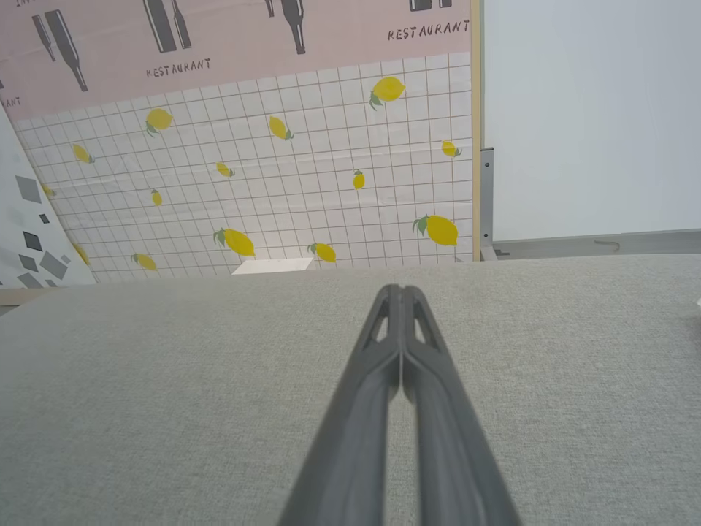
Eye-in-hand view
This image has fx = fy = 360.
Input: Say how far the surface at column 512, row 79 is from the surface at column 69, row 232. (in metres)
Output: Looks like 1.390 metres.
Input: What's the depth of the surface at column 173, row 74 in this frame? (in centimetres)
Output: Approximately 89.9 centimetres.
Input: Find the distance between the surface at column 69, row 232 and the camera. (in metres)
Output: 1.212 metres, roughly.
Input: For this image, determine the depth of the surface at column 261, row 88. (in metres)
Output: The camera is 0.870 metres from the surface at column 261, row 88.
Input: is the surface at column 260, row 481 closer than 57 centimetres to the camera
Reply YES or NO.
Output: YES
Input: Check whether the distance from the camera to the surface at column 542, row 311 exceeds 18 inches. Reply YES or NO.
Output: NO
